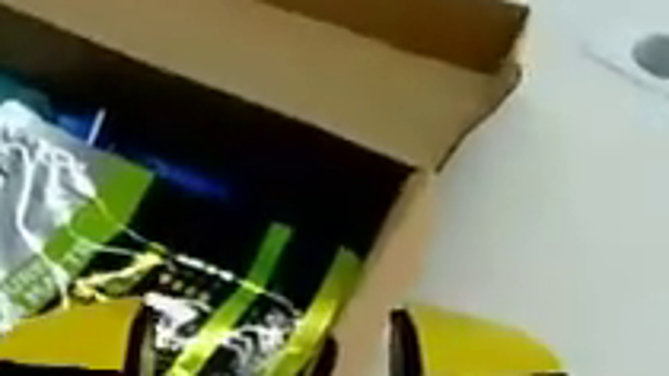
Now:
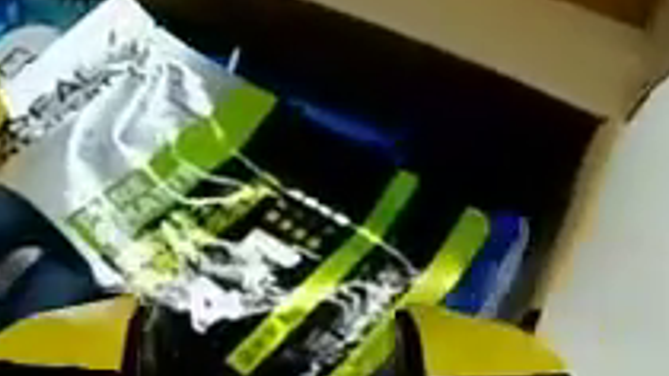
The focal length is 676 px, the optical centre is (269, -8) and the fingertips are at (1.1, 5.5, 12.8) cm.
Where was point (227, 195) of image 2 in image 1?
[121, 268]
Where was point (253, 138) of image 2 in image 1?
[137, 213]
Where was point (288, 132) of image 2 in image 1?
[169, 202]
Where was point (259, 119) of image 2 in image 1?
[140, 195]
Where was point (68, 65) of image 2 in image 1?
out of view
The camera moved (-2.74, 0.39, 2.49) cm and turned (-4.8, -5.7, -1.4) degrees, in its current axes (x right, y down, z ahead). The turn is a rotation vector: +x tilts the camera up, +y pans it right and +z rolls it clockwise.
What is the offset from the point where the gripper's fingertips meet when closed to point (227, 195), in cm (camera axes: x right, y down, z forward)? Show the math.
Match in image 1: (121, 268)
Lens distortion: too large to triangulate
Depth by eye ≈ 18.4 cm
Right of the camera ≈ -1.2 cm
Down from the camera ≈ 5.7 cm
Offset = (right, down, depth) − fingertips = (-1.2, 5.7, 18.4) − (1.1, 5.5, 12.8) = (-2.3, 0.2, 5.6) cm
Is that point where the fingertips would close? no
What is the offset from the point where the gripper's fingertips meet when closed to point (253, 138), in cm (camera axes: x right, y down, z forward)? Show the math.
Match in image 1: (137, 213)
Lens distortion: too large to triangulate
Depth by eye ≈ 19.9 cm
Right of the camera = (x − centre x) × depth ÷ focal length = (253 − 269) × 19.9 ÷ 676 = -0.5 cm
Down from the camera = (y − centre y) × depth ÷ focal length = (138 − (-8)) × 19.9 ÷ 676 = 4.3 cm
Offset = (right, down, depth) − fingertips = (-0.5, 4.3, 19.9) − (1.1, 5.5, 12.8) = (-1.6, -1.2, 7.1) cm
Is that point where the fingertips would close? no
